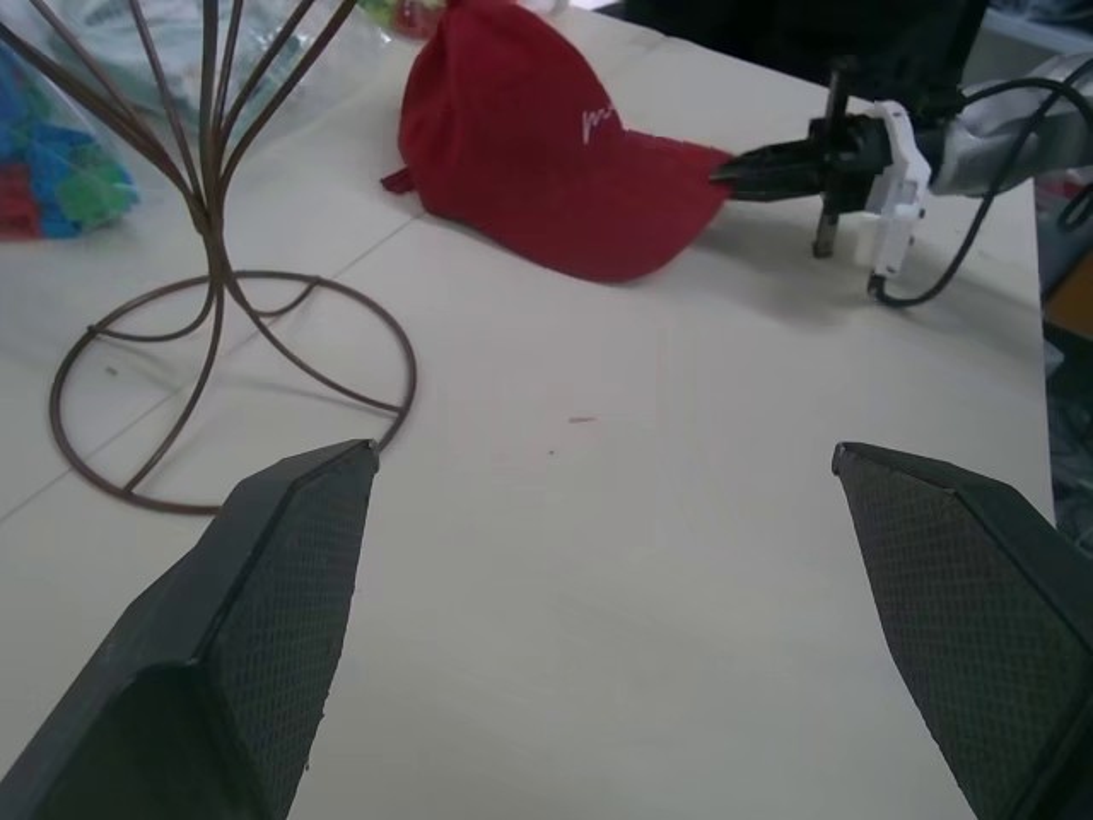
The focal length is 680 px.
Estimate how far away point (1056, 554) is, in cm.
6.4
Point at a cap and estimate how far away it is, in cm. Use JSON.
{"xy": [518, 149], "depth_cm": 40.9}
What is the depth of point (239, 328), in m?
0.331
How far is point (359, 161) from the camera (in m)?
0.459
